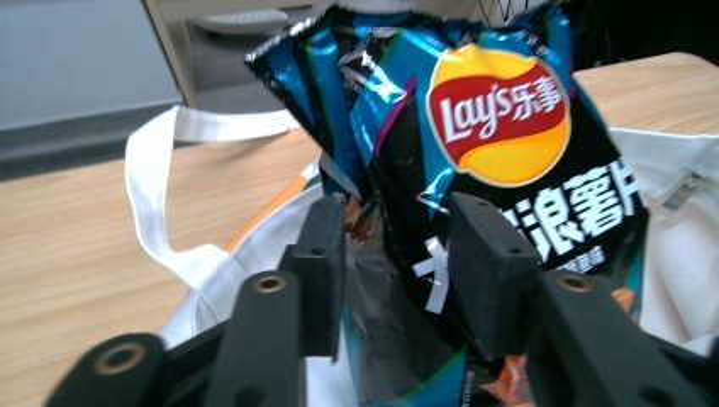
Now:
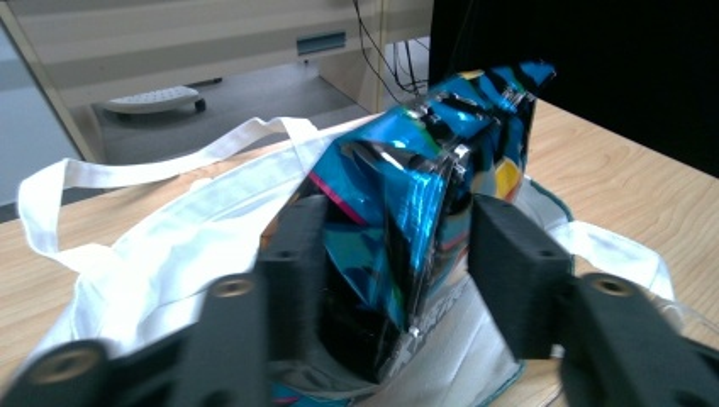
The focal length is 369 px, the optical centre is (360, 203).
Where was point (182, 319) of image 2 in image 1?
hidden
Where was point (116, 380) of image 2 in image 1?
on the gripper
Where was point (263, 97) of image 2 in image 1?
hidden
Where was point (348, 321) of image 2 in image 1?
moved
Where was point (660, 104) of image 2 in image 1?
out of view
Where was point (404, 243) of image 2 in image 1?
moved
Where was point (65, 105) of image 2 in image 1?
[162, 19]
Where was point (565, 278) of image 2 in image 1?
on the gripper
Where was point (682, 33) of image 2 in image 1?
out of view
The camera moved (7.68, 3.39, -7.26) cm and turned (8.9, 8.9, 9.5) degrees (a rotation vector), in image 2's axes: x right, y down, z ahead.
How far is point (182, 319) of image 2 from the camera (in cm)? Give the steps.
Same point in image 1: hidden, so can't triangulate
Estimated depth ≈ 25.0 cm
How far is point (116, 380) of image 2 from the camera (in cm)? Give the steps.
Same point in image 1: it moves with the camera, so can't triangulate
Estimated depth ≈ 5.7 cm
